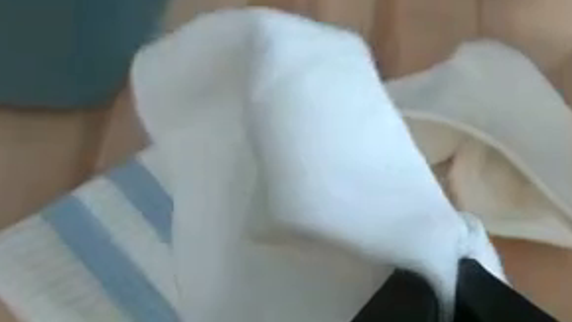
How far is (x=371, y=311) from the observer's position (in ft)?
0.27

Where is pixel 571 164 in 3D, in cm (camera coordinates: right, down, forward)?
(14.7, 0.2, 31.3)

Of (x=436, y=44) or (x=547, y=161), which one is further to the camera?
(x=436, y=44)

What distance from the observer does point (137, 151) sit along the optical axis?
0.28m

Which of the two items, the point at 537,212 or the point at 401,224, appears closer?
the point at 401,224

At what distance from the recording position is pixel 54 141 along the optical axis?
0.28m

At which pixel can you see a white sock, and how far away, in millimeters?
(306, 129), 128 millimeters

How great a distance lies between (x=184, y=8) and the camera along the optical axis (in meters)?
0.33

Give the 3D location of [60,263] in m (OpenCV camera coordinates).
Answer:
(-0.081, 0.038, 0.248)

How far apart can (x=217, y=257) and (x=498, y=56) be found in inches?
9.00

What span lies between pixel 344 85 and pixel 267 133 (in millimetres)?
20

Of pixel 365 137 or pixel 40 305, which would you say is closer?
pixel 365 137

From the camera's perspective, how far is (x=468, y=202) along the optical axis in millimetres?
308

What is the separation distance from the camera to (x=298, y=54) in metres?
0.14

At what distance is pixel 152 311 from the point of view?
24.6cm

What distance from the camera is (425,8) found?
383 mm

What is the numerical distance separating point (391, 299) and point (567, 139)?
0.27 metres

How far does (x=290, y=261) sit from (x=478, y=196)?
200 millimetres
